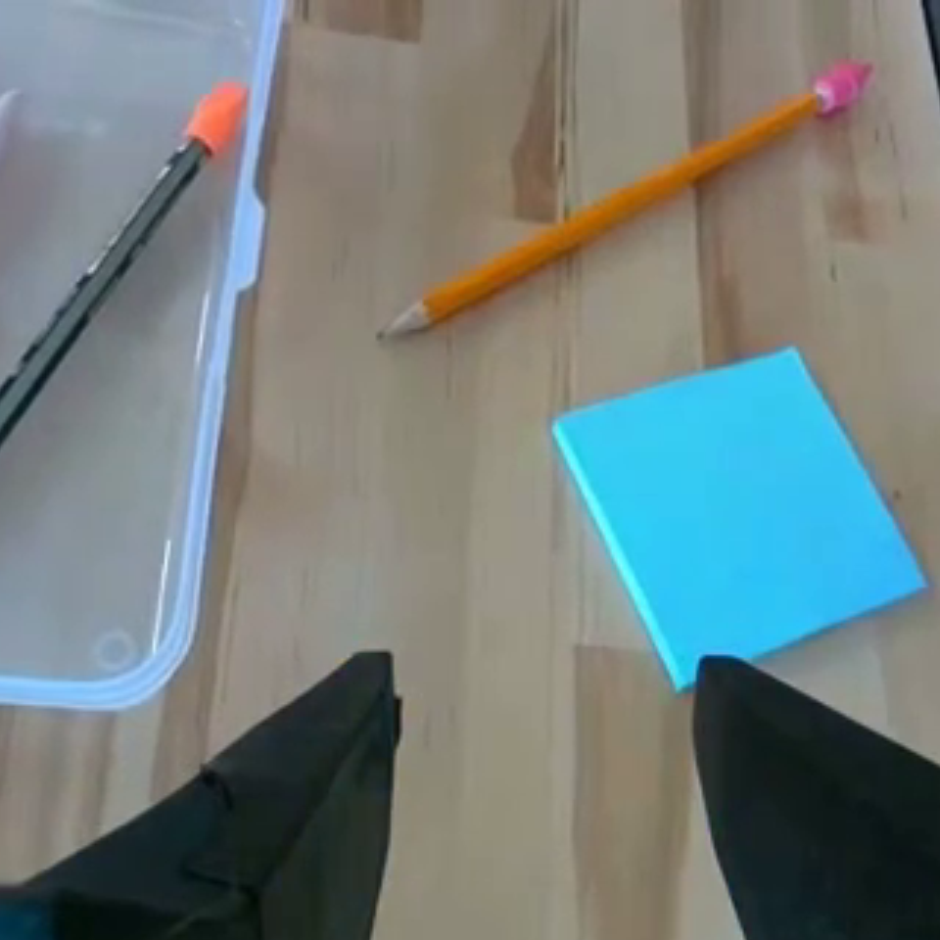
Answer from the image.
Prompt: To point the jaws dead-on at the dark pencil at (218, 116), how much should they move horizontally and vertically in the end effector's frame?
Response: You'd move 80 mm left and 75 mm up.

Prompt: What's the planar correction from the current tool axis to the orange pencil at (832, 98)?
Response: Move 104 mm right and 84 mm up.

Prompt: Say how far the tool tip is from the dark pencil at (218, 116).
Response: My estimate: 212 mm.

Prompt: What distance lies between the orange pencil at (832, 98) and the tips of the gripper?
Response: Around 274 mm, I'd say.

